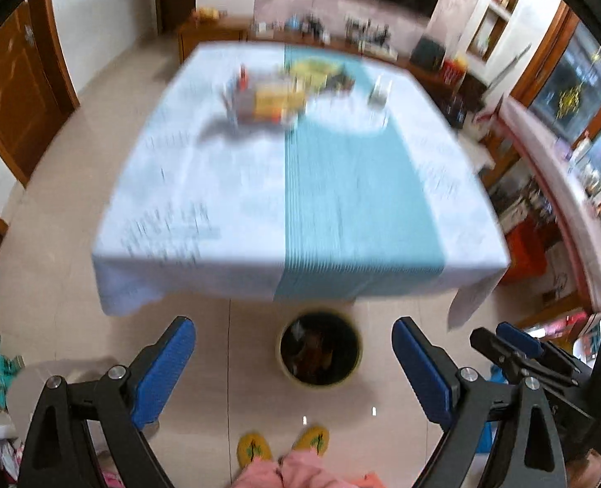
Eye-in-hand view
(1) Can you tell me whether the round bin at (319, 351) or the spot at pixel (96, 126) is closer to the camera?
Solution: round bin at (319, 351)
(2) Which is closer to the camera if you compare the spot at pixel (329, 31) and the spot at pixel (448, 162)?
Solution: spot at pixel (448, 162)
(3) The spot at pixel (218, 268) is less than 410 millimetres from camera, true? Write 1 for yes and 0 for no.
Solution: 1
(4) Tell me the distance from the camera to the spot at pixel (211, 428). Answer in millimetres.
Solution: 666
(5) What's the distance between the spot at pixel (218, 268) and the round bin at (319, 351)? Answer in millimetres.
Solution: 627
